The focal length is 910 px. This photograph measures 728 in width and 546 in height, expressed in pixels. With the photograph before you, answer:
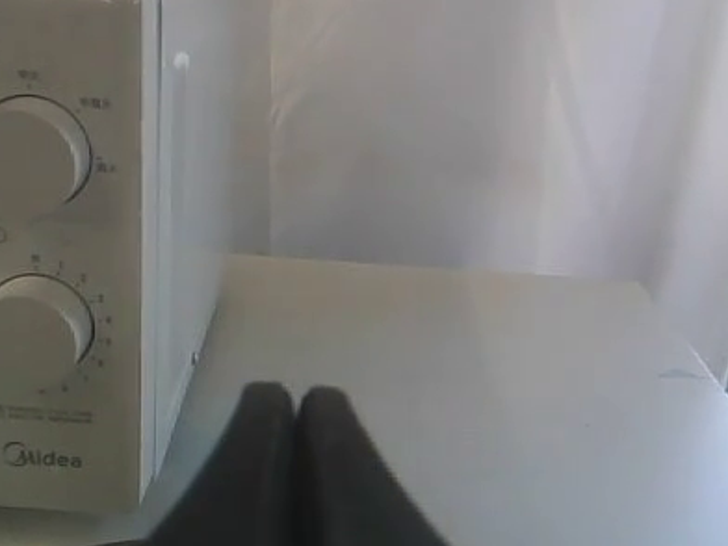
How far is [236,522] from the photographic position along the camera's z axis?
83 mm

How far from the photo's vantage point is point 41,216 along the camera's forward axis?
0.348 m

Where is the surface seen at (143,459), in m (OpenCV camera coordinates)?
(-0.097, 0.082, 0.403)

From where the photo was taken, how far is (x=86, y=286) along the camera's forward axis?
36.2 centimetres

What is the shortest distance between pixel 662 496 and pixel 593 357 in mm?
152

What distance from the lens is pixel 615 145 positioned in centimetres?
79.8

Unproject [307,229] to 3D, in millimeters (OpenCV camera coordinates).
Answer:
(-50, -39, 812)

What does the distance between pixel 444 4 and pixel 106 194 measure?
475 mm

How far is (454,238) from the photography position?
0.820 m

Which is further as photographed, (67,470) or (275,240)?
(275,240)

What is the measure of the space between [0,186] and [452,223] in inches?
20.69

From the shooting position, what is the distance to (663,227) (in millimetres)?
822

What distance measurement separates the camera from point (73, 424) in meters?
0.387

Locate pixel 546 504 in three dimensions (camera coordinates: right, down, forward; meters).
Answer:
(0.091, 0.115, 0.479)

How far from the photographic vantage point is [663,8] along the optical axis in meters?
0.755

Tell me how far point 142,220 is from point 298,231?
1.504ft

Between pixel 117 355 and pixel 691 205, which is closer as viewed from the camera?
pixel 117 355

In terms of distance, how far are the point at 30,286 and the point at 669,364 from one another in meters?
0.438

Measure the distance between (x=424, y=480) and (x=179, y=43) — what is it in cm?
25.5

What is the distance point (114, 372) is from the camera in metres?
0.379
